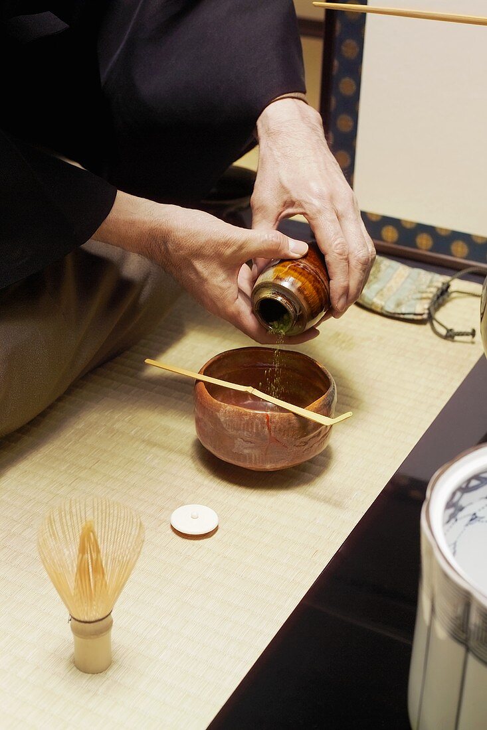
the bamboo tea scoop at (253, 393) z-depth:
101.4 cm.
the red raku tea bowl at (257, 417) breadth:
11.1 cm.
larger item between the tea caddy ivory lid at (194, 519) and the bamboo tea scoop at (253, 393):
The bamboo tea scoop.
